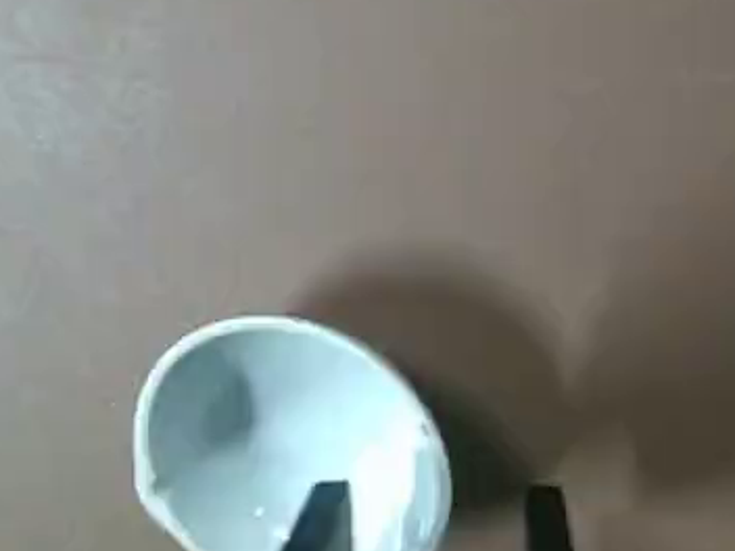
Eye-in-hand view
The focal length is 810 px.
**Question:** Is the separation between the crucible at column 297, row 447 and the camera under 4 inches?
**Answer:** No

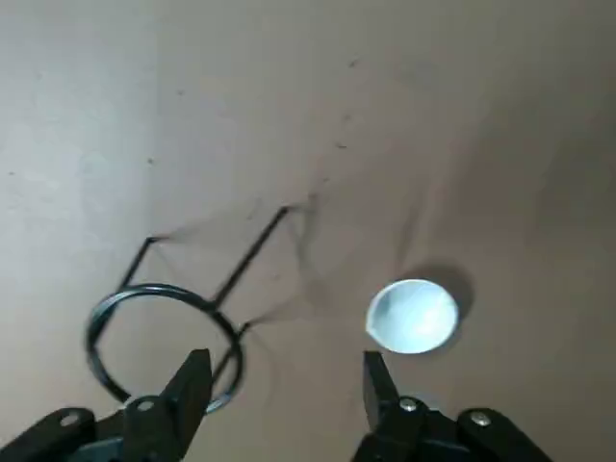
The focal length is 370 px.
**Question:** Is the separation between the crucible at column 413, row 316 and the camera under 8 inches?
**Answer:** No

